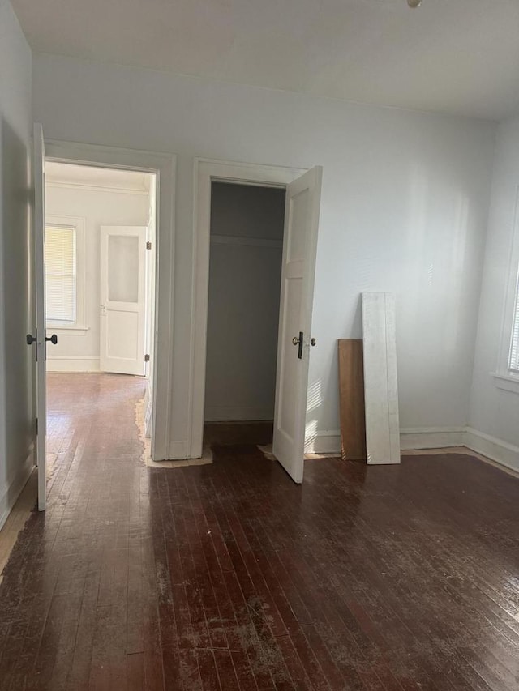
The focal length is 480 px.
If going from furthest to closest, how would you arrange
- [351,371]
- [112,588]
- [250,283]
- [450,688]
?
[250,283] > [351,371] > [112,588] > [450,688]

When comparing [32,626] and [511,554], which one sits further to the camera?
[511,554]

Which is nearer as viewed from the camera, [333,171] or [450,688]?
[450,688]

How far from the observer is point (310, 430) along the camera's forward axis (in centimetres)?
418

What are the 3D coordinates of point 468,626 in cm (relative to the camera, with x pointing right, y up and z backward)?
(91, -123, -212)

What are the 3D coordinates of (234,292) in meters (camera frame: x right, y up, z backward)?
(-0.26, 0.56, -5.12)

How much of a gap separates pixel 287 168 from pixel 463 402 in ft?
8.80

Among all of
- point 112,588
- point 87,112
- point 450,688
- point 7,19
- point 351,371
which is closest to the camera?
point 450,688

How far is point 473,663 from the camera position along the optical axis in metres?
1.91

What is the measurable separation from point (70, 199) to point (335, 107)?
15.3 ft

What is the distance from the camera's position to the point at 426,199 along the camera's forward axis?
4.21m

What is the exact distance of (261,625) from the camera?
2.05m

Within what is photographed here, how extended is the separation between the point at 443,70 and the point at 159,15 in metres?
1.88

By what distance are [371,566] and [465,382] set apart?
255 centimetres

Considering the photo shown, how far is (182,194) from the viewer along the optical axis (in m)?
3.62

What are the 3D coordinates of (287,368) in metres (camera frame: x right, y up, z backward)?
(0.22, -0.18, -3.82)

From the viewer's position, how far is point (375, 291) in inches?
164

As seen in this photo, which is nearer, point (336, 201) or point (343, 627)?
point (343, 627)

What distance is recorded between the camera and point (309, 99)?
382 cm

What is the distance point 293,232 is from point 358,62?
3.90 ft

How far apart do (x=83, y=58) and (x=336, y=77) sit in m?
1.76

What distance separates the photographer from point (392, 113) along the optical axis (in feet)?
13.2

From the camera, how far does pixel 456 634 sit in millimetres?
2066
